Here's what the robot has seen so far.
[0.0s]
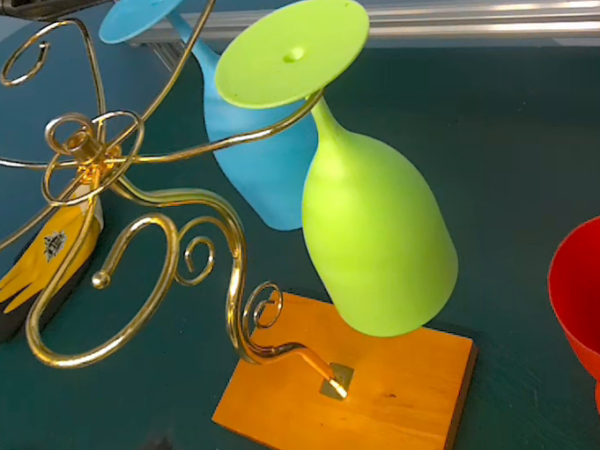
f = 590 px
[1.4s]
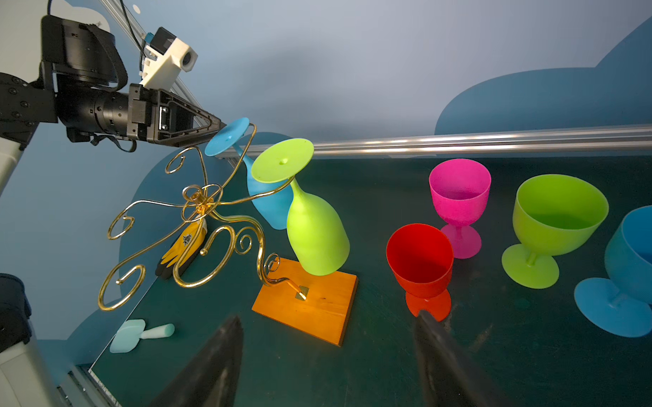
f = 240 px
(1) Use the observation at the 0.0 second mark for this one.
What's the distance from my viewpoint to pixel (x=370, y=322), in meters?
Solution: about 0.355 metres
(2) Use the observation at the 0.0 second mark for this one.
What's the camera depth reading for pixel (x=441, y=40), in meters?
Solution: about 0.657 metres
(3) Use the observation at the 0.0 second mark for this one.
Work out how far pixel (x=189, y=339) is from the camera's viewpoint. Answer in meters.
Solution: about 0.667 metres
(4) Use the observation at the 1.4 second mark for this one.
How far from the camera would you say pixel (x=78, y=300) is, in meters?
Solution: about 0.655 metres
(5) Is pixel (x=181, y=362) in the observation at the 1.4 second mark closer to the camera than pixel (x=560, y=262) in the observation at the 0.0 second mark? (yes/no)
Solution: no
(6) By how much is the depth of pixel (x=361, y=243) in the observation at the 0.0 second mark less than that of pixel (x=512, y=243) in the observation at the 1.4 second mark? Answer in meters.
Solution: 0.128 metres
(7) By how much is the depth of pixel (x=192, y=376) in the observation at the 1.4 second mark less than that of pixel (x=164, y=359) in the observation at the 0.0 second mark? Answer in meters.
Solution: 0.604 metres
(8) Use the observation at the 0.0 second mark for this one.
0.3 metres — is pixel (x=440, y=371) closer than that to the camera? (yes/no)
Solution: no
